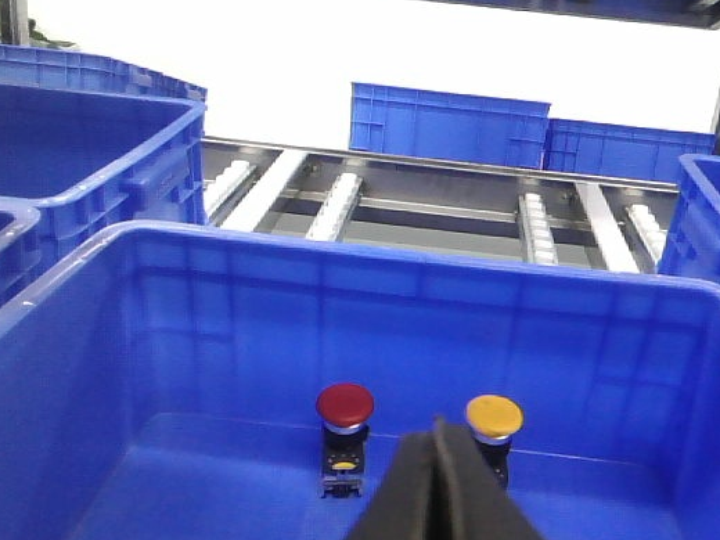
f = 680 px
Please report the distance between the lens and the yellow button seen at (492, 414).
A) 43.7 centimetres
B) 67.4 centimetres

A) 43.7 centimetres

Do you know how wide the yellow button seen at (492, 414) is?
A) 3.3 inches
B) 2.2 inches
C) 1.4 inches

C) 1.4 inches

